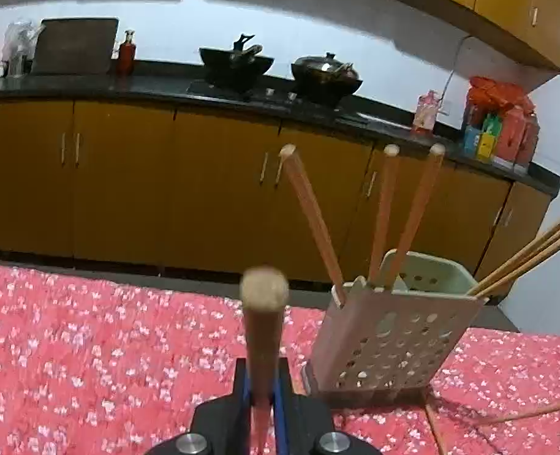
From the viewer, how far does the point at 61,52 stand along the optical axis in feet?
4.85

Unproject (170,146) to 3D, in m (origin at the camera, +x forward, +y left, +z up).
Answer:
(1.308, 0.393, 0.303)

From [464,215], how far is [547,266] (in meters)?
0.65

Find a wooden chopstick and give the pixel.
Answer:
(263, 326)

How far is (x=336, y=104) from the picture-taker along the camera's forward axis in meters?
1.62

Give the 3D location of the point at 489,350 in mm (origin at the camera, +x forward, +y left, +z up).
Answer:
(478, -317, -172)

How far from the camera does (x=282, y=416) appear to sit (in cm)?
8.6

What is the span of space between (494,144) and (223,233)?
1.56 metres

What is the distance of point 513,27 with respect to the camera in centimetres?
147.0

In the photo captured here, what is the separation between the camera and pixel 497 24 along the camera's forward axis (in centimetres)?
146.0

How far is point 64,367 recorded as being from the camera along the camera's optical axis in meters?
0.29

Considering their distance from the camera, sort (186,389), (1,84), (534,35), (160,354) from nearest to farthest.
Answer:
(186,389)
(160,354)
(1,84)
(534,35)

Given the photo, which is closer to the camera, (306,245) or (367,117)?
(306,245)

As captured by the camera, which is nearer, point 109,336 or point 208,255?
point 109,336

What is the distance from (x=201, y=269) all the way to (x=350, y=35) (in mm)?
1392

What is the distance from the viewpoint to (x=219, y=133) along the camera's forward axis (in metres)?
1.32

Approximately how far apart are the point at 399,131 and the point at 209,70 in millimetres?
888

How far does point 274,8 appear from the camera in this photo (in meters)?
1.65

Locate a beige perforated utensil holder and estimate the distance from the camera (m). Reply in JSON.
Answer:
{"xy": [392, 338], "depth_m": 0.297}
